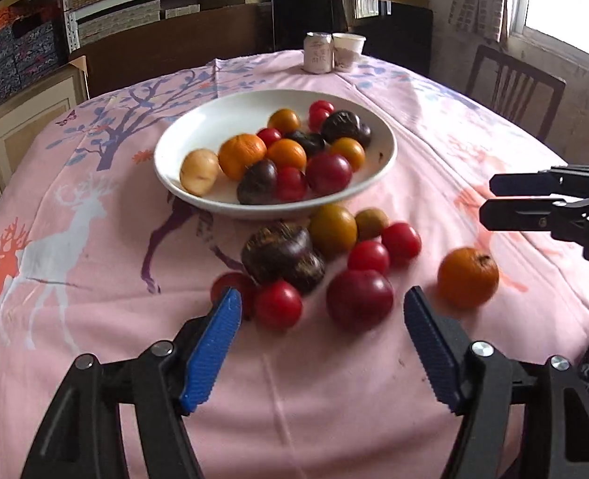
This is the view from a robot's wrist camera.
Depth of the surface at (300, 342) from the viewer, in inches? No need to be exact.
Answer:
7 inches from the camera.
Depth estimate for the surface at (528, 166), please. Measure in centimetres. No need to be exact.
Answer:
Around 30 centimetres.
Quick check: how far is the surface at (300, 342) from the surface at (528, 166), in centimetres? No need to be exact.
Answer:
About 39 centimetres, straight-line.
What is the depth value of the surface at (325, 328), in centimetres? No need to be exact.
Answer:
That's 18 centimetres.
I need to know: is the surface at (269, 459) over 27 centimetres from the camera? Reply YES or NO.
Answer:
NO
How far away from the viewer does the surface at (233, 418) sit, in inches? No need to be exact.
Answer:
Estimated at 5 inches.
